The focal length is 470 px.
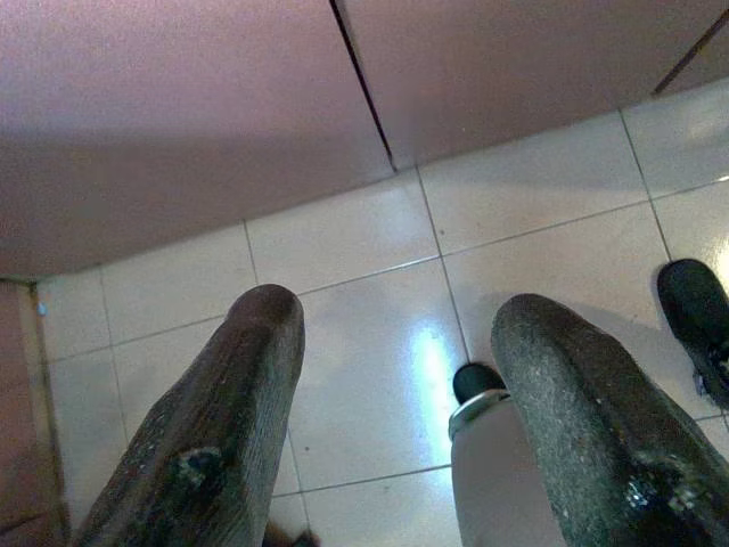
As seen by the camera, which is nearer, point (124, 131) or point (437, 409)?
point (124, 131)

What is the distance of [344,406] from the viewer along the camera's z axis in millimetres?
685

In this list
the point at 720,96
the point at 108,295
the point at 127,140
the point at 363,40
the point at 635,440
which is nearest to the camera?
the point at 635,440

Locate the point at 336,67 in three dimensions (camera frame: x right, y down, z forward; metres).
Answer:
(-0.022, -0.164, 0.368)

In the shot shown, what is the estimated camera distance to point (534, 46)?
0.408m

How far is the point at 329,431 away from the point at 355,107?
0.468m

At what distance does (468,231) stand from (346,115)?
0.283m

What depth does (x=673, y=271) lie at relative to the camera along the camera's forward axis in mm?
595

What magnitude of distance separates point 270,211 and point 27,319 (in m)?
0.451

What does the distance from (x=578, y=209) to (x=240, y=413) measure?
0.659 metres

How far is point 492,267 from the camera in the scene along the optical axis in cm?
65.5

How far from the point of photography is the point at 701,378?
1.955 feet

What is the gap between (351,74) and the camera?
0.383m

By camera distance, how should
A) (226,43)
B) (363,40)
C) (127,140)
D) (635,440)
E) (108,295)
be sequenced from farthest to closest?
(108,295)
(127,140)
(363,40)
(226,43)
(635,440)

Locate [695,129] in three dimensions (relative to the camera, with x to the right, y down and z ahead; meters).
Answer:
(0.441, -0.191, 0.607)

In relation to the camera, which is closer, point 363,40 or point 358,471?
point 363,40

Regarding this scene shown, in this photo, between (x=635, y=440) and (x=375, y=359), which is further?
(x=375, y=359)

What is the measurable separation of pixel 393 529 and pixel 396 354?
248mm

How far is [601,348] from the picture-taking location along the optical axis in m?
0.074

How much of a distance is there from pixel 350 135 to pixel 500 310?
429 mm

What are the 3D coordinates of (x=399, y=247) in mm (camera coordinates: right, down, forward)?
(51, -36, 678)

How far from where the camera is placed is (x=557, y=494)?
78 millimetres

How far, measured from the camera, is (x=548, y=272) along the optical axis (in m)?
0.643
